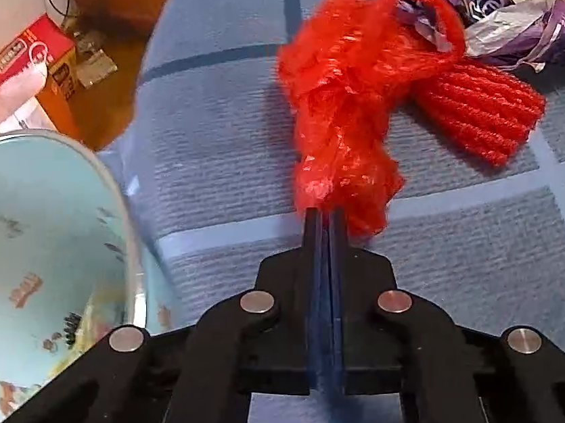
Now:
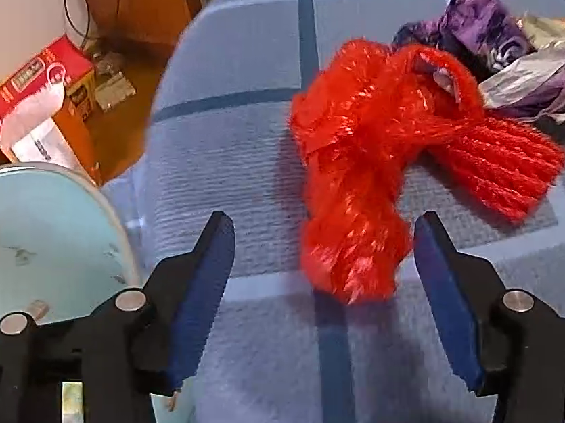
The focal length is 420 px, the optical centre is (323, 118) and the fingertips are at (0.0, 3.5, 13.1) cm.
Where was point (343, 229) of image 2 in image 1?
[336, 163]
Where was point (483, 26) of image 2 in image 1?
out of view
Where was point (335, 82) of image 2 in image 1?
[322, 28]
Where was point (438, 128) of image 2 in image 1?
[424, 62]
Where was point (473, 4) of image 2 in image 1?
out of view
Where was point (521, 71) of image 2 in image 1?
[499, 21]
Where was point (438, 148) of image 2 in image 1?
[421, 93]
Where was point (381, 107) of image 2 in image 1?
[367, 49]
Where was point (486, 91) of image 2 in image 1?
[466, 38]
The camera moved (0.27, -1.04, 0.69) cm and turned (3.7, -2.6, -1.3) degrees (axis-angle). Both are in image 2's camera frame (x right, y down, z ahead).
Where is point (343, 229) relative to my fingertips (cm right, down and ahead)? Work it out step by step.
In image 1: (336, 163)
Lens distortion: too large to triangulate
Estimated depth ≈ 12.9 cm
Right of the camera = (x − centre x) × depth ÷ focal length = (343 − 323) × 12.9 ÷ 420 = 0.6 cm
Down from the camera = (y − centre y) × depth ÷ focal length = (229 − 118) × 12.9 ÷ 420 = 3.4 cm
From the fingertips = (right, down, depth) − fingertips = (0.6, 3.4, 12.9) − (0.0, 3.5, 13.1) = (0.6, -0.1, -0.2) cm
Between the fingers? yes
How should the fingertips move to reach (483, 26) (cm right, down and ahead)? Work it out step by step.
In image 1: out of view, so can't triangulate
Estimated depth ≈ 16.6 cm
Right of the camera ≈ 6.8 cm
Down from the camera ≈ -3.9 cm
From the fingertips = (right, down, depth) − fingertips = (6.8, -3.9, 16.6) − (0.0, 3.5, 13.1) = (6.8, -7.4, 3.5) cm
Between the fingers? no
